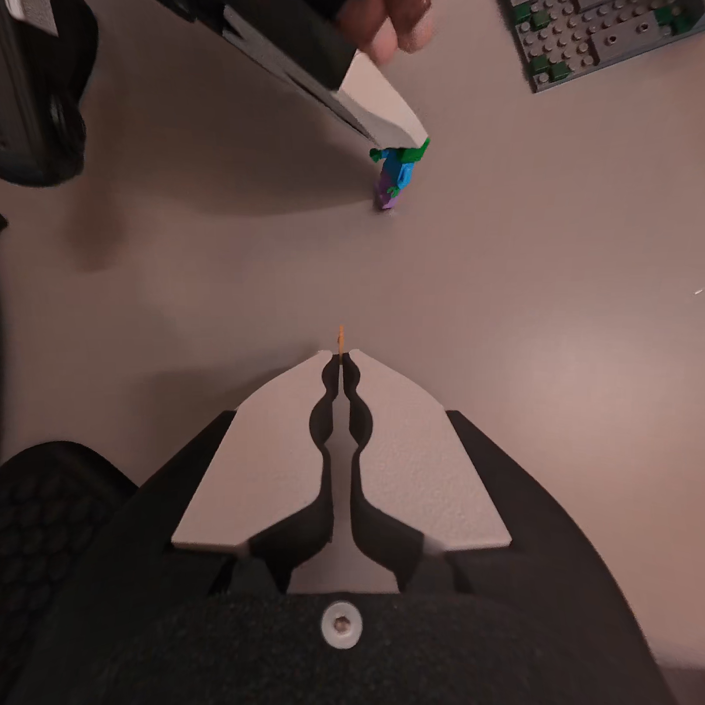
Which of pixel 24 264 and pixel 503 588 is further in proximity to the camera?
pixel 24 264

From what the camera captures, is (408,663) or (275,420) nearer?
(408,663)

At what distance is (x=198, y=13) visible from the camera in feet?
0.47

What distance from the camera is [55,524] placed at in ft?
0.64

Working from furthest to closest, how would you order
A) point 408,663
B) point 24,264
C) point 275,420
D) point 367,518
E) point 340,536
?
point 24,264, point 340,536, point 275,420, point 367,518, point 408,663

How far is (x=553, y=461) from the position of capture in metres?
0.19

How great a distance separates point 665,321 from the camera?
0.639 feet

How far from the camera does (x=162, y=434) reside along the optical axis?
21.4 cm

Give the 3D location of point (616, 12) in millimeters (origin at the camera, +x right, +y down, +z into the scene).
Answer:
(144, -185, 213)

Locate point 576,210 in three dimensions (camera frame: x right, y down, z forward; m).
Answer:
(0.124, -0.077, 0.206)

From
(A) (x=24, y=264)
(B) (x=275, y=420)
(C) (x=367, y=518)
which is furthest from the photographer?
(A) (x=24, y=264)

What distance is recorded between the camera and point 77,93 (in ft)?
0.80

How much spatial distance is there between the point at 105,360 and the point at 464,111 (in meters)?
0.27

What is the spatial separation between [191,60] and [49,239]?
0.492 ft

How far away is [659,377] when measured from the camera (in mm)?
192

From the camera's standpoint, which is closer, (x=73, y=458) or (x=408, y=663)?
(x=408, y=663)

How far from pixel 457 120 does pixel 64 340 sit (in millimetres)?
281

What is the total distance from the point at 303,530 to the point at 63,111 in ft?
0.56

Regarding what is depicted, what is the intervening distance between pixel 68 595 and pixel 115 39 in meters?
0.34

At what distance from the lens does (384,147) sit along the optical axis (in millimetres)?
170

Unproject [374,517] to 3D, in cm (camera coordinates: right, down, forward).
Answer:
(0.4, 3.3, 6.7)

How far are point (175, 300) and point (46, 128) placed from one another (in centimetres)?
10.8

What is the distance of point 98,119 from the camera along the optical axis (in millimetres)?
243
